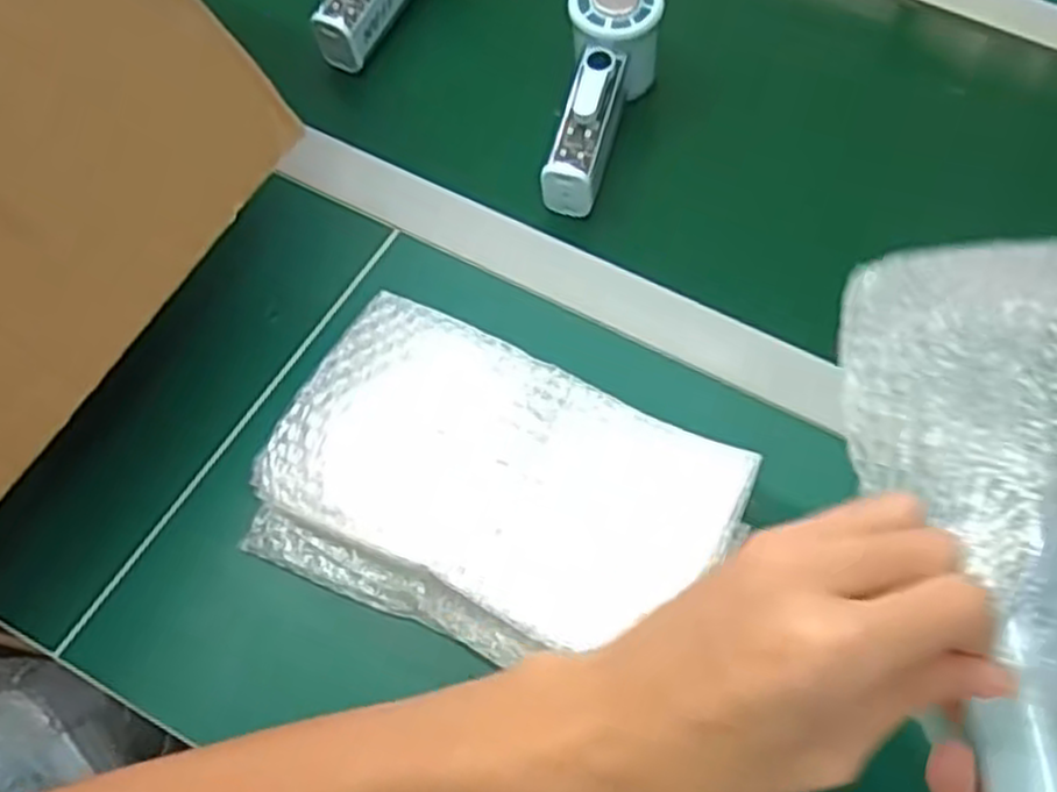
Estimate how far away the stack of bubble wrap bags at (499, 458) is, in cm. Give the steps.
Opposite edges: (295, 396), (697, 578)
Physical size ≈ 21.8 cm
Size in pixels = √((697 - 295)² + (578 - 396)²) = 441 px
Focal length ≈ 870 px
Depth = focal length × physical size / size in pixels = 870 × 21.8 / 441 = 43.0 cm
